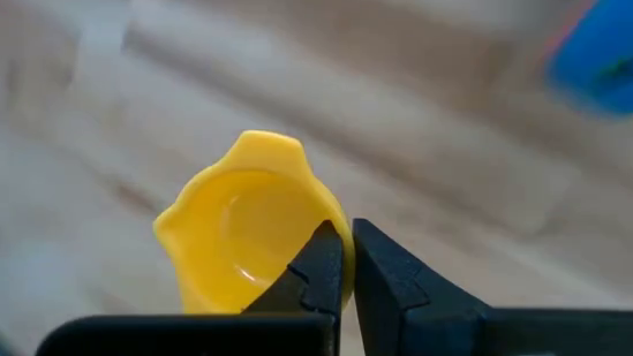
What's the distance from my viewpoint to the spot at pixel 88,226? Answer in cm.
Approx. 29.9 cm
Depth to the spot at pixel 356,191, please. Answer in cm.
Approx. 21.5 cm
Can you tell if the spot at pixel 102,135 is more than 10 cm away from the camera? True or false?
True
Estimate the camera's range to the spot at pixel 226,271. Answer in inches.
Approx. 5.0 in
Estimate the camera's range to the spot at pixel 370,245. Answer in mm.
Approx. 87 mm
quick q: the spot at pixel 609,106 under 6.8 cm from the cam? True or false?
False
